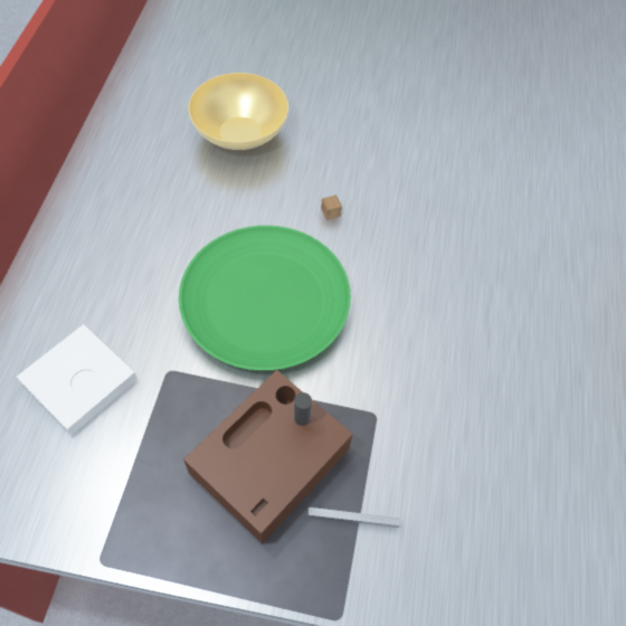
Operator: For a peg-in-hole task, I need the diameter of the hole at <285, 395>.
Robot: 2.6 cm
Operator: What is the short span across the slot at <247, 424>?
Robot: 2.7 cm
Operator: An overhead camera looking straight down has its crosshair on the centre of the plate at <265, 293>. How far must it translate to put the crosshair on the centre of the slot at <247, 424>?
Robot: 21.7 cm
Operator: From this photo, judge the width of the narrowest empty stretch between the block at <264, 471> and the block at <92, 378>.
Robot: 15.0 cm
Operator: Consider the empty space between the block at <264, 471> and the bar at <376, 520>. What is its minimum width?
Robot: 1.3 cm
